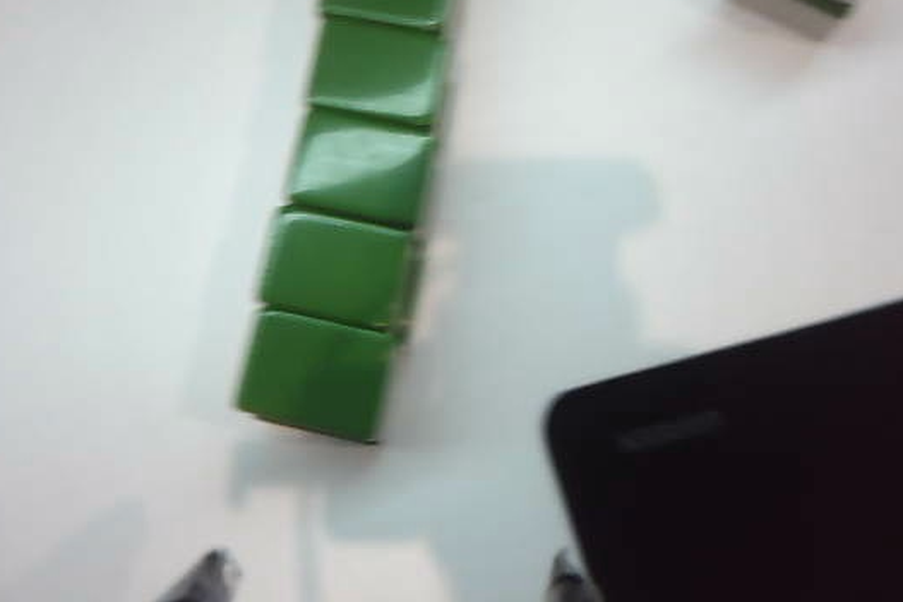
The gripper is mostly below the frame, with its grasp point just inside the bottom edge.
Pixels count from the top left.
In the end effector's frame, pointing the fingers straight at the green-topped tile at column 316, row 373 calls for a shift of 34 millimetres to the left and 58 millimetres down.
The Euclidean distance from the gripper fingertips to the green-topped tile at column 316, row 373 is 142 millimetres.
